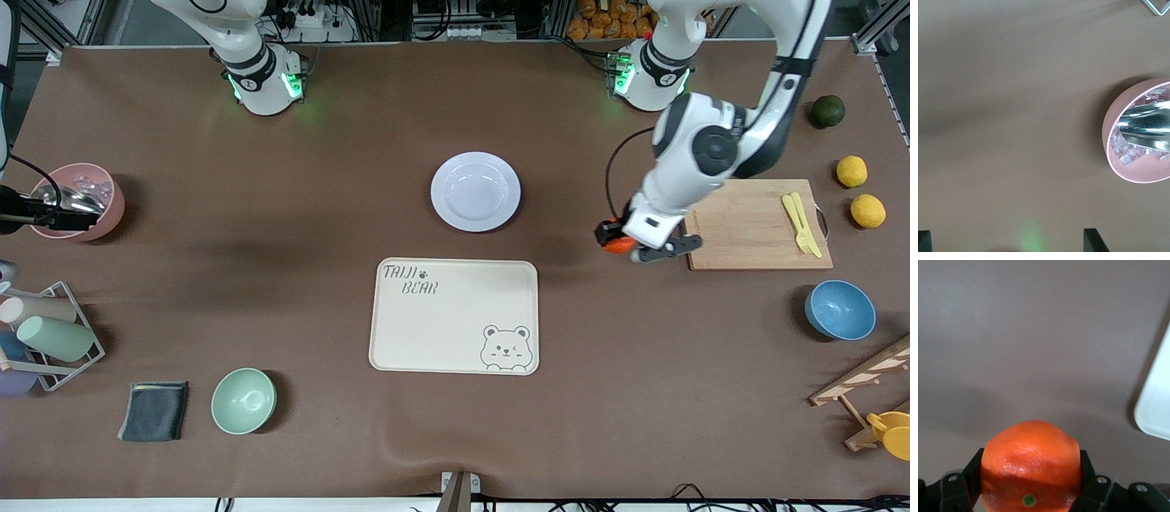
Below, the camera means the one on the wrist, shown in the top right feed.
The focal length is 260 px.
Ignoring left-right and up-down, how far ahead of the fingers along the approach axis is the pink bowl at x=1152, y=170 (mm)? 332 millimeters
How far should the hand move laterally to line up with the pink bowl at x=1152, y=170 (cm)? Right by 26.2 centimeters
